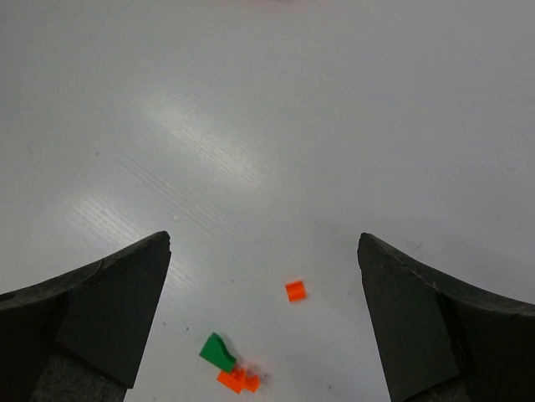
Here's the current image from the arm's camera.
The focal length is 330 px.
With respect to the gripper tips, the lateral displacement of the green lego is 0.048m left.
